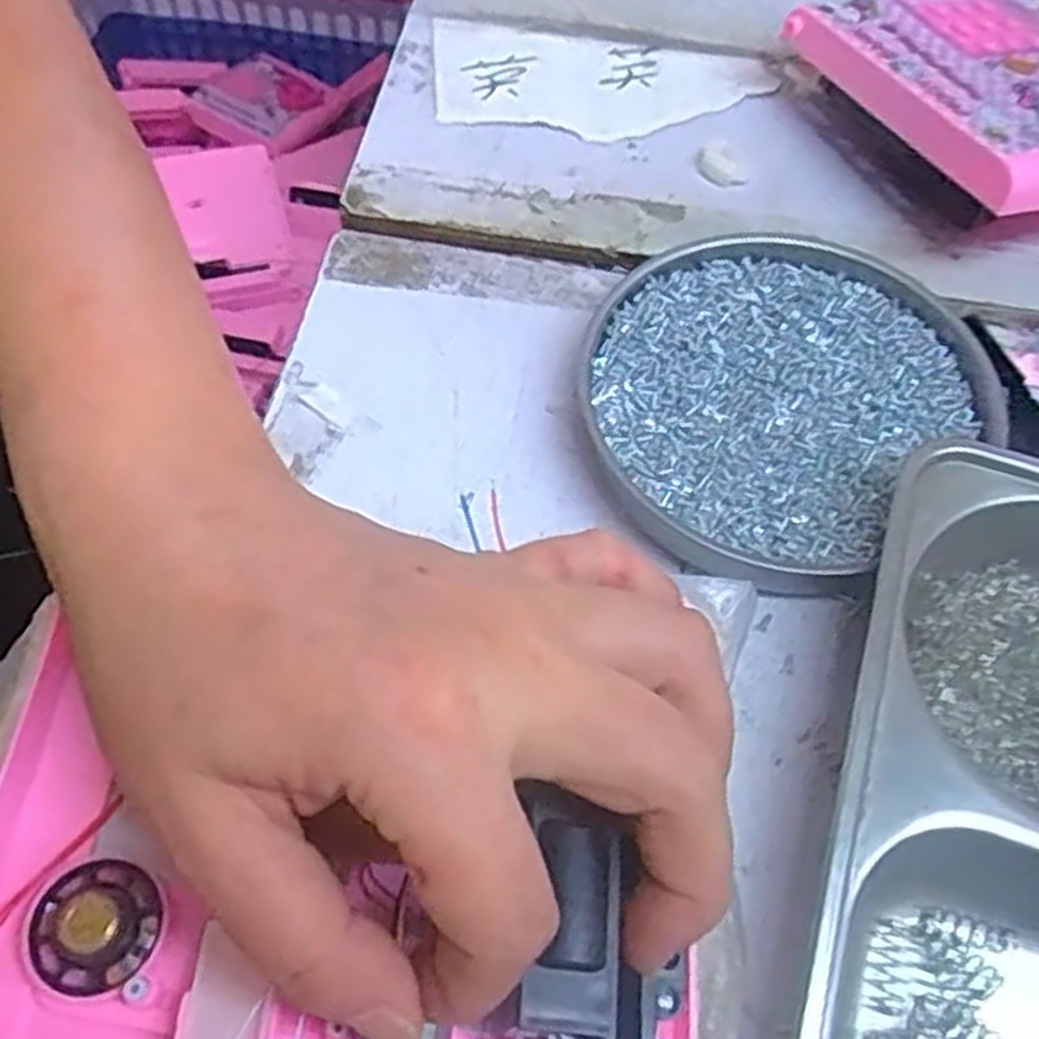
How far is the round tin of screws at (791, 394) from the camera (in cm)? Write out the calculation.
Edge pixels: (578, 409), (1008, 409)
Physical size ≈ 14.7 cm
Apparent size = 1008 − 578 = 430 px
Focal length ≈ 990 px
Depth = focal length × physical size / apparent size = 990 × 14.7 / 430 = 33.8 cm
